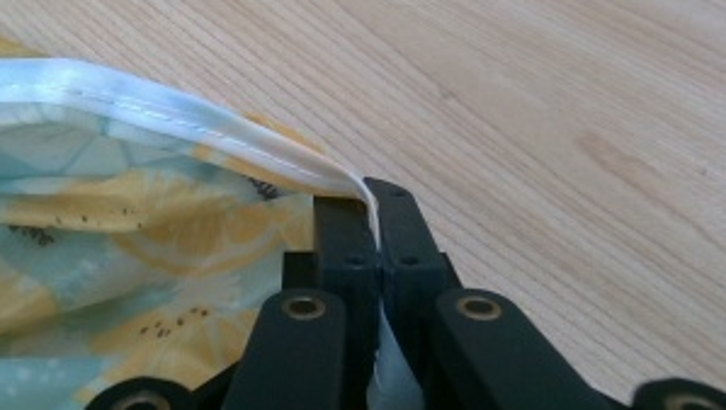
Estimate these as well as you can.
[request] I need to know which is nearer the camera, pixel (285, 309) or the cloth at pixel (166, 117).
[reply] Pixel (285, 309), it seems.
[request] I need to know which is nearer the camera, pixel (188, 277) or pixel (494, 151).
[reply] Pixel (188, 277), it seems.
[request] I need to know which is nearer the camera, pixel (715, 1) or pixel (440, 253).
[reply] Pixel (440, 253), it seems.
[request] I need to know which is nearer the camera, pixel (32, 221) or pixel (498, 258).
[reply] Pixel (32, 221), it seems.
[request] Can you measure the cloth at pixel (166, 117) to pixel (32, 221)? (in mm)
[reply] About 35 millimetres, straight-line.
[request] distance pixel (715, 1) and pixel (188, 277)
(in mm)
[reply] About 162 millimetres.
